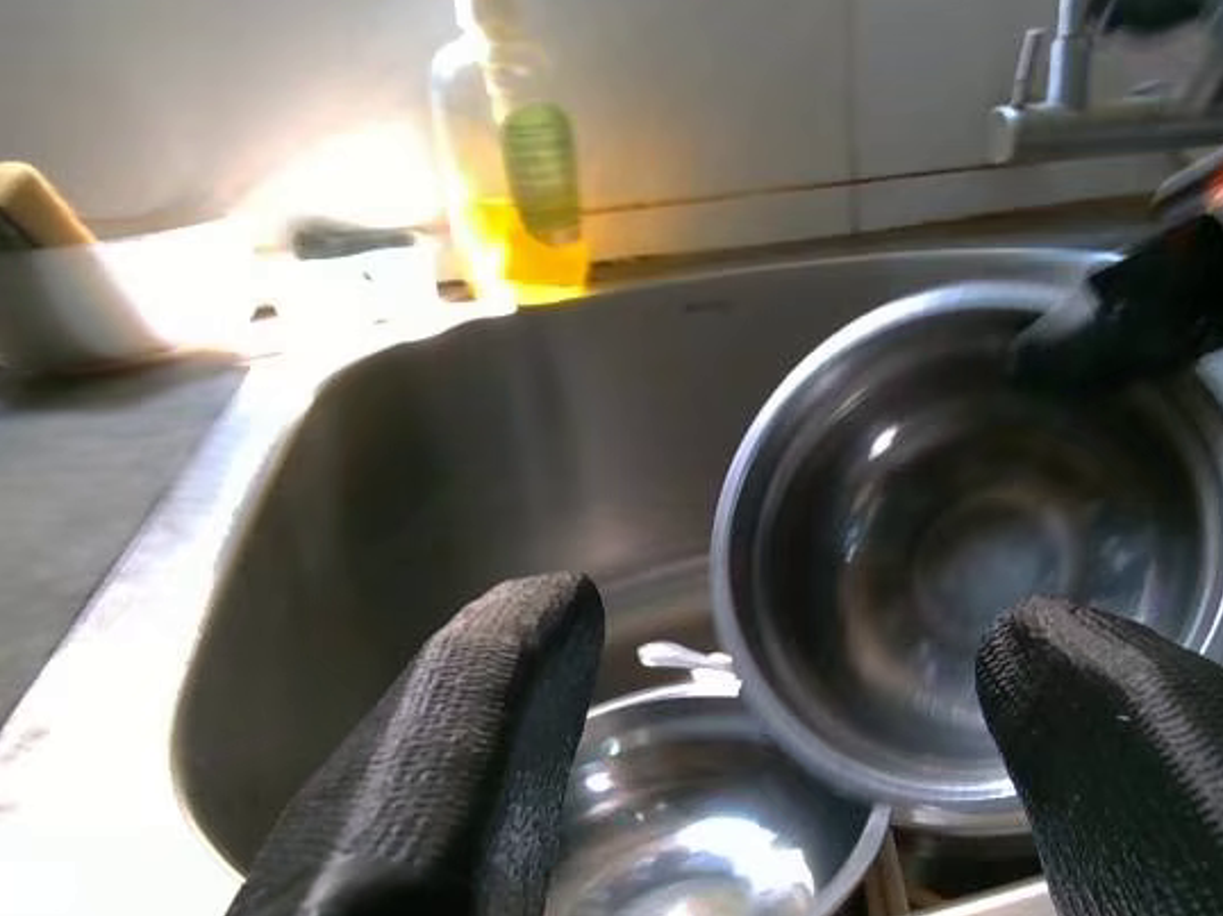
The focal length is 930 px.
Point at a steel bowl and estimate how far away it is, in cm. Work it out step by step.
Location: (908, 494)
Edge pixels: (765, 722), (1173, 377)
Apparent size = √((1173 − 765)² + (722 − 377)²) = 534 px
Actual size ≈ 13.6 cm
Distance from the camera = focal length × actual size ÷ apparent size = 930 × 13.6 ÷ 534 = 23.7 cm
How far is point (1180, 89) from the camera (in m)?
0.51
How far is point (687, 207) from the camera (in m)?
0.58
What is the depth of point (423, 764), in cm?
6.3
